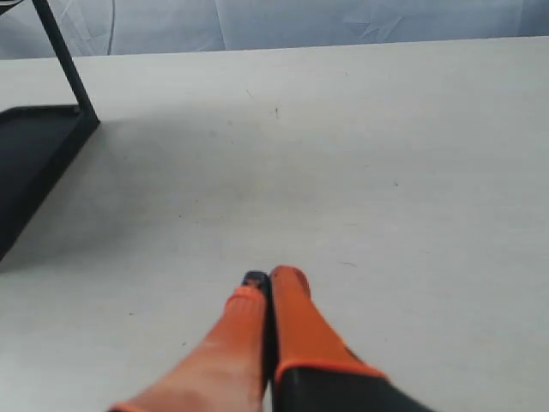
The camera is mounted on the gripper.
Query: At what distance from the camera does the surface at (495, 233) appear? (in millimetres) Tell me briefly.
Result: I'd estimate 333 millimeters.
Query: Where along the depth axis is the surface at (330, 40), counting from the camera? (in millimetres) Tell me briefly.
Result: Depth: 703 millimeters.
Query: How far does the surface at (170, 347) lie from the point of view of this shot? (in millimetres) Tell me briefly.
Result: 285 millimeters.
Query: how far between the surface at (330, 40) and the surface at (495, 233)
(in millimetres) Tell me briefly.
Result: Somewhere around 471 millimeters.
